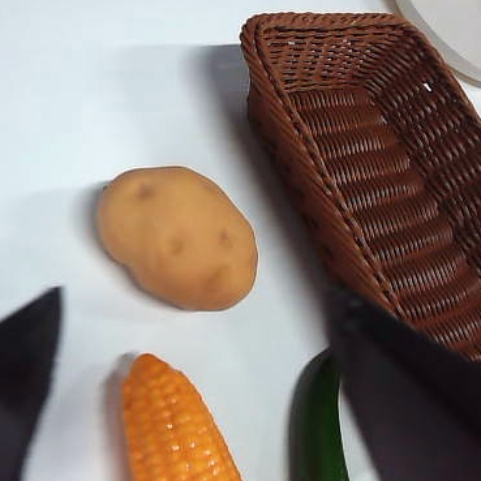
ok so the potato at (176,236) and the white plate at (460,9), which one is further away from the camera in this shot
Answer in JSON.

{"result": "white plate"}

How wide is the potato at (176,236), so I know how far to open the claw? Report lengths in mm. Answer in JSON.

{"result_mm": 91}

